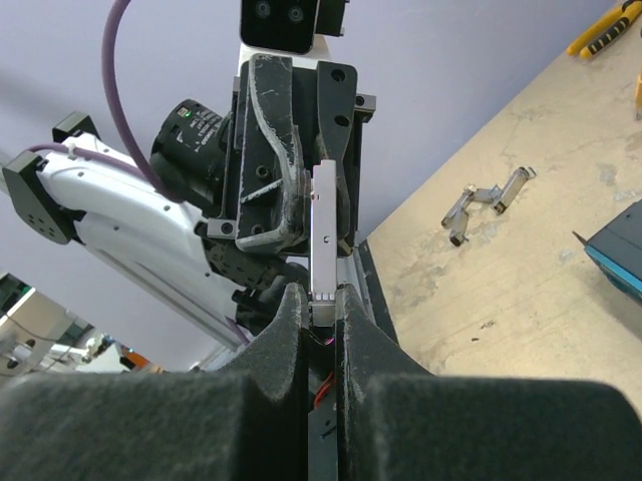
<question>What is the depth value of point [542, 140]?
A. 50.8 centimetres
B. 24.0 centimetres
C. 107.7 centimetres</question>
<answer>A</answer>
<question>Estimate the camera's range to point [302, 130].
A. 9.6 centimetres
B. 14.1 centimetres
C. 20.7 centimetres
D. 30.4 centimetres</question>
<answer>C</answer>
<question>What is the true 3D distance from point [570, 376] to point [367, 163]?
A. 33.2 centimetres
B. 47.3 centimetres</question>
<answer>B</answer>
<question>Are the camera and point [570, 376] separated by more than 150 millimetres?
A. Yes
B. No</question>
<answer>A</answer>
